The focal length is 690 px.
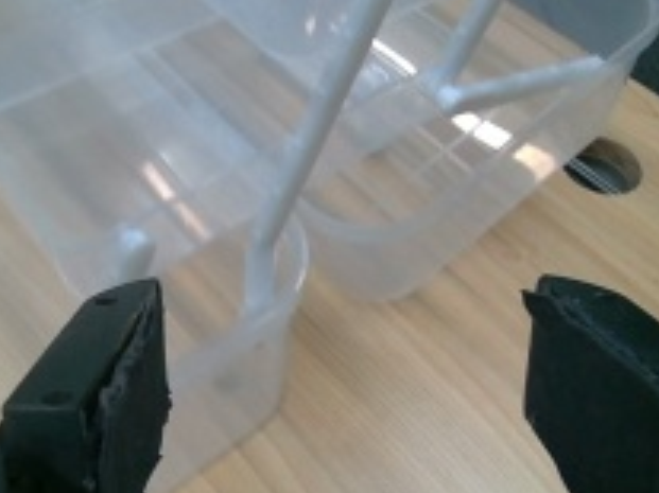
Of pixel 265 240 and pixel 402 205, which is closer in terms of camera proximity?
pixel 265 240

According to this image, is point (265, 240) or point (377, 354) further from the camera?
point (377, 354)

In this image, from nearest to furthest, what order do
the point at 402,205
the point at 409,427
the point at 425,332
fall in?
the point at 409,427, the point at 425,332, the point at 402,205

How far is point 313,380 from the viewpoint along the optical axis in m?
0.33

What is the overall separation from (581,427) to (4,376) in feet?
0.97

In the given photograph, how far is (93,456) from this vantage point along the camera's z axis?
6.7 cm

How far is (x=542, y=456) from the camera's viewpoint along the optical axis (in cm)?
31.2

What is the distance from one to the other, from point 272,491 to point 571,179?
0.26 m

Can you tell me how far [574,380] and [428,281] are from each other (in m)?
0.28

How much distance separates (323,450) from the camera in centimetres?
30.6

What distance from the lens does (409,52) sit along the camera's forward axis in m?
0.47

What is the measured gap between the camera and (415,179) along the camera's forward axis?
1.352ft

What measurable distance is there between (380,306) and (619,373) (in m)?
0.28

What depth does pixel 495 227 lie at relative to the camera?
0.40 m

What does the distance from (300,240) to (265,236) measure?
0.074 ft

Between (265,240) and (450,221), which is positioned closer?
(265,240)

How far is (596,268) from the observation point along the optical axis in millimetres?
382

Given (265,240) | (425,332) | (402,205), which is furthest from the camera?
(402,205)

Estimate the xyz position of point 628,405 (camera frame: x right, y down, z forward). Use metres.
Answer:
(0.032, 0.017, 0.076)

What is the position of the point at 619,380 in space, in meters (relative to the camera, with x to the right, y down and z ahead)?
(0.032, 0.015, 0.078)

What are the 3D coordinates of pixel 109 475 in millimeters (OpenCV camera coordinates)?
(-23, 24, 69)

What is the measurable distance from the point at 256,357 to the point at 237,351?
2.9 cm

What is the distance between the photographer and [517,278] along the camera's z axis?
374 millimetres
